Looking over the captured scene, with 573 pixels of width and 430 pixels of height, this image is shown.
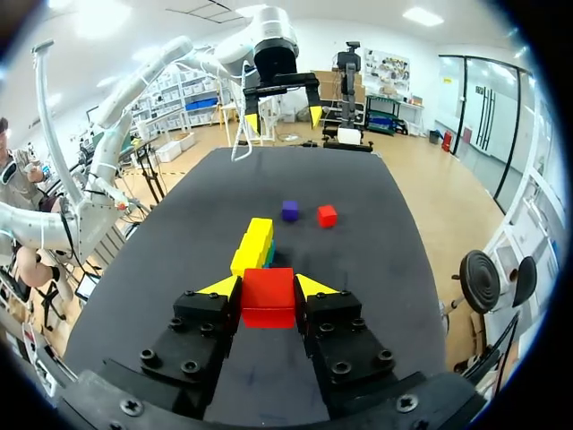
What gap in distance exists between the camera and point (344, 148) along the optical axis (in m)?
2.078

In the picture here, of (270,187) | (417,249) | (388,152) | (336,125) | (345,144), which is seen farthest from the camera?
(336,125)

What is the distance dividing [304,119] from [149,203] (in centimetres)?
343.0

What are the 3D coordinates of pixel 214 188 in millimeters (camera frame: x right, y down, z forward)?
(-171, -58, 519)

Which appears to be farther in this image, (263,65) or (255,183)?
(255,183)

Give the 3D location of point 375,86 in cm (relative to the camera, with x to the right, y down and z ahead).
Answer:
(223.1, -271.4, 311.2)

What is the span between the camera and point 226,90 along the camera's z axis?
3.765 meters

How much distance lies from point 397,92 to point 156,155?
5102mm

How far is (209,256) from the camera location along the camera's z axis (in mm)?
336

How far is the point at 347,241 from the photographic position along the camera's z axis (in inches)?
13.55

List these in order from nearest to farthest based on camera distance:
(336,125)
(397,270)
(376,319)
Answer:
(376,319), (397,270), (336,125)

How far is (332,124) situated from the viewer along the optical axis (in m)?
3.422

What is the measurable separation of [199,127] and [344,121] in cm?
363.0

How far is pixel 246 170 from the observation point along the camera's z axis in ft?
1.912

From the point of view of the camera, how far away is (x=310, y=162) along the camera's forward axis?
599mm

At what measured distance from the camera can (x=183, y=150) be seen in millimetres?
3026

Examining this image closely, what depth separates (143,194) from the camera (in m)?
2.067

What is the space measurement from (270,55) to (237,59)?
0.196 m

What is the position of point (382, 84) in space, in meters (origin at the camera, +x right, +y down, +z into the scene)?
(2.395, -2.760, 3.026)

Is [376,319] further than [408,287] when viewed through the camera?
No

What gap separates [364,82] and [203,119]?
3.981m

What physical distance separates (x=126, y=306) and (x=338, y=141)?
2608 mm

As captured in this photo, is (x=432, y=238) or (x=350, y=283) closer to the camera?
(x=350, y=283)
